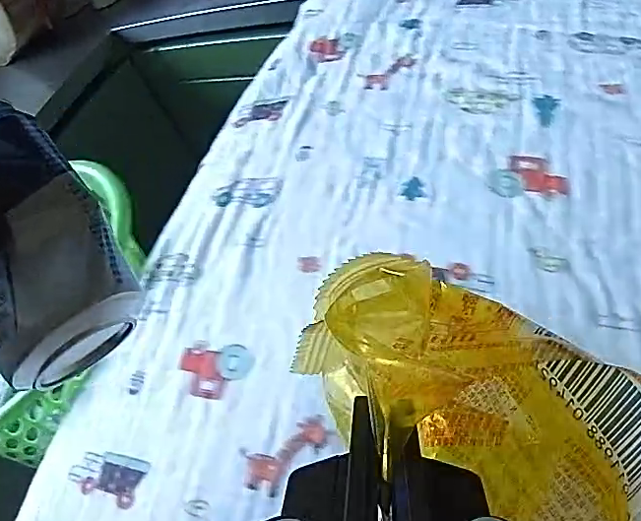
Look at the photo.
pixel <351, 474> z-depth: 3.7 inches.
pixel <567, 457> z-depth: 4.6 inches.
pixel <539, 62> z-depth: 14.9 inches.
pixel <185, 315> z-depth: 13.9 inches.
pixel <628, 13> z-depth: 15.0 inches.
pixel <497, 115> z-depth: 14.2 inches.
